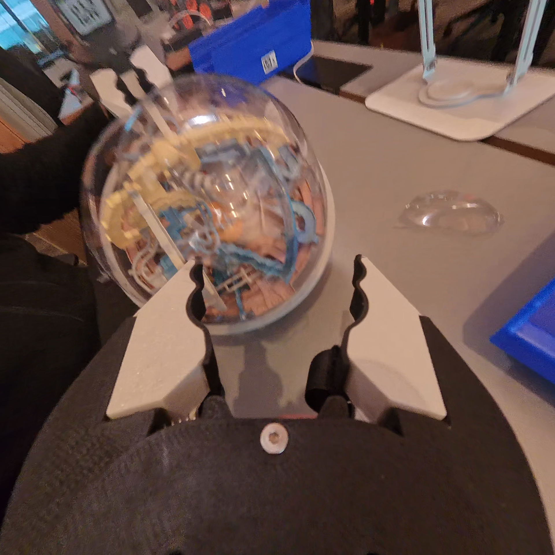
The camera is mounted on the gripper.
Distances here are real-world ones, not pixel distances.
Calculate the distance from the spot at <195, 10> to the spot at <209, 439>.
123.5cm
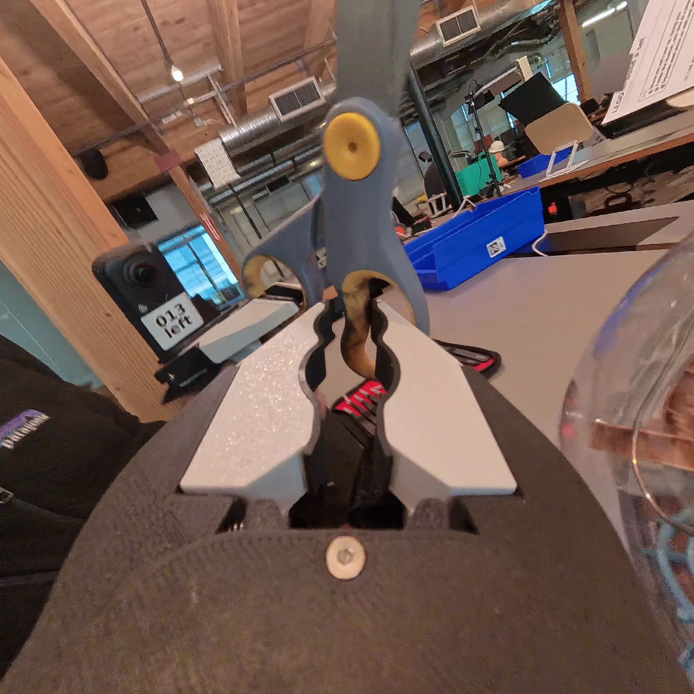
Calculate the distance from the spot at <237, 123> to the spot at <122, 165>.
176.7cm
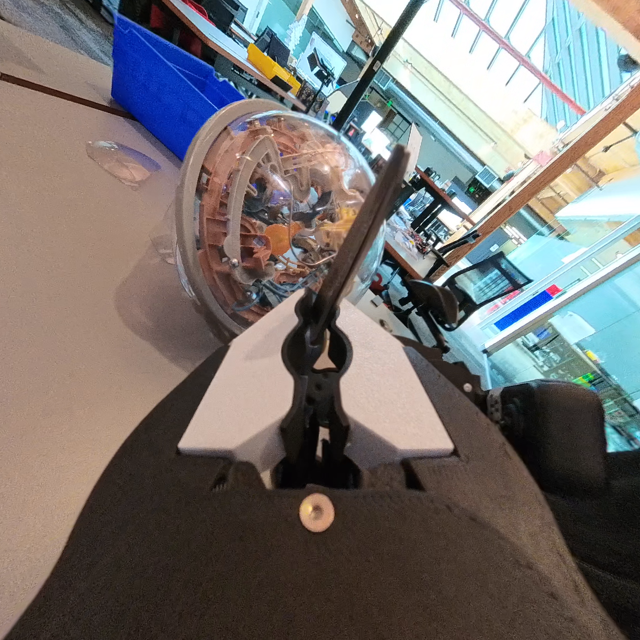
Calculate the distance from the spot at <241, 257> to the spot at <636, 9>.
454.5cm
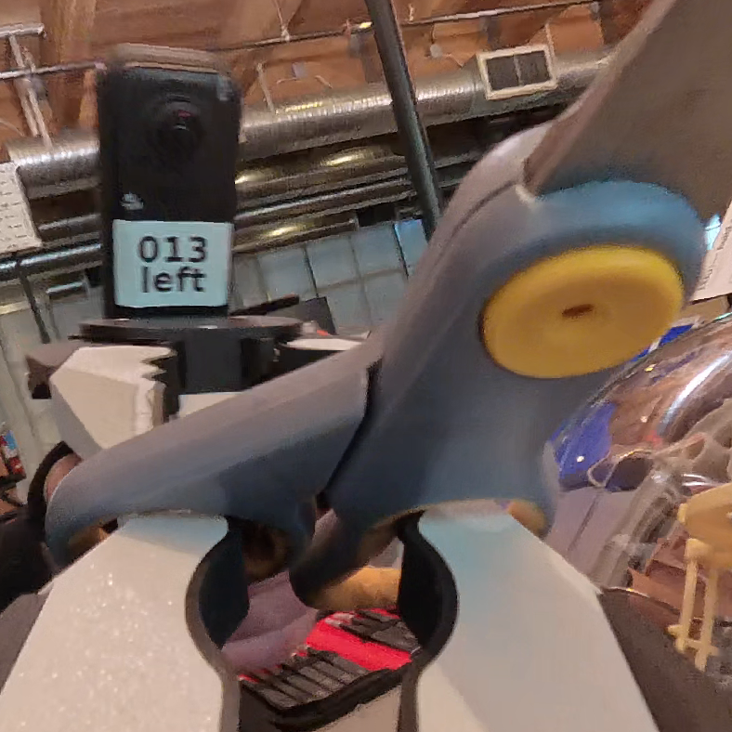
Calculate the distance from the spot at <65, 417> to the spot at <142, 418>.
3.4cm
